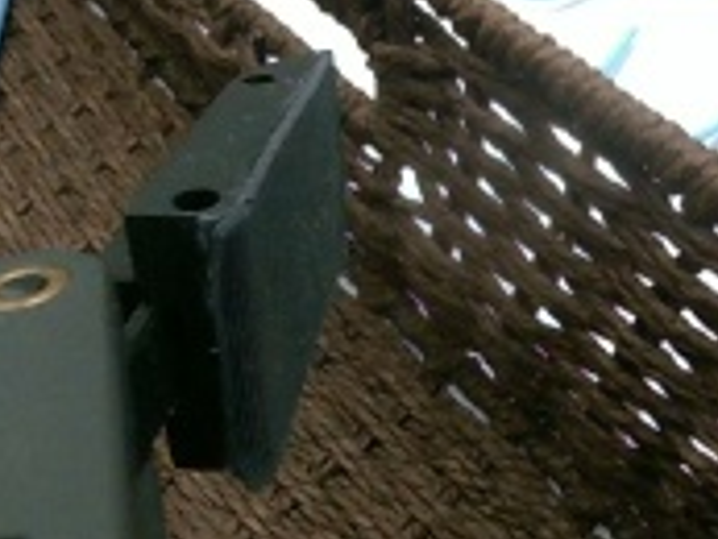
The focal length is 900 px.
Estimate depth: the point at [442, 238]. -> 21.1 cm
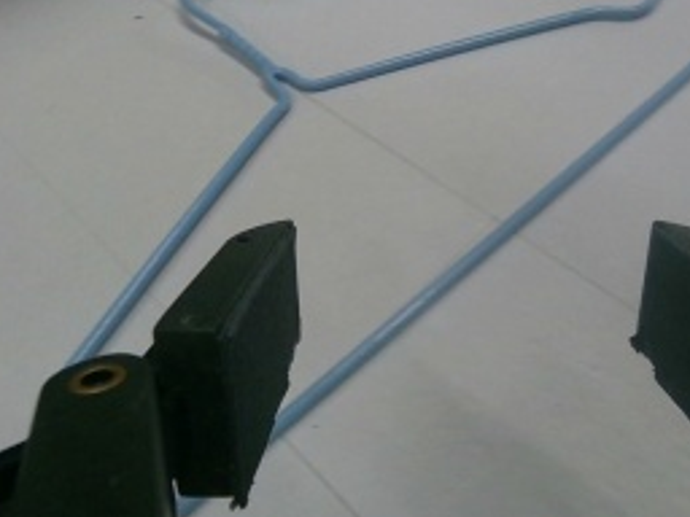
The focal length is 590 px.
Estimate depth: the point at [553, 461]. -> 14.3 cm
